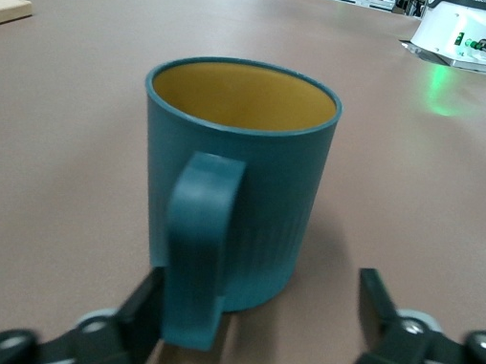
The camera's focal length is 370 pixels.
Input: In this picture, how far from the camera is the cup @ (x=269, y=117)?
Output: The depth is 7.6 inches.
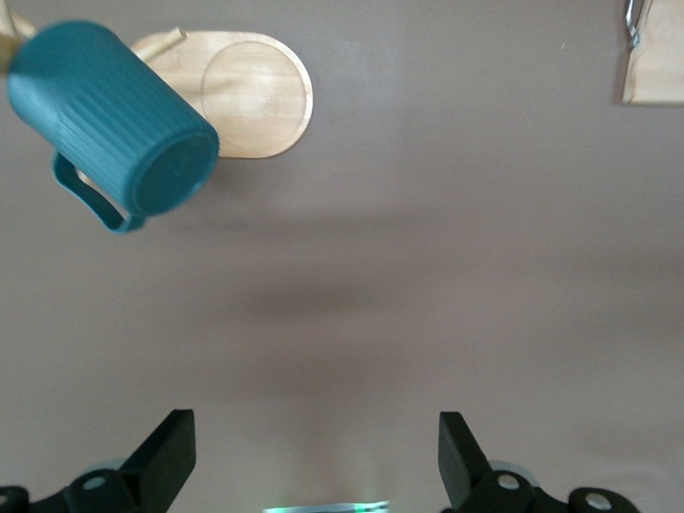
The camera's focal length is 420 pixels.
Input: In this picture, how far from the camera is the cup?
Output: The depth is 9.1 inches.
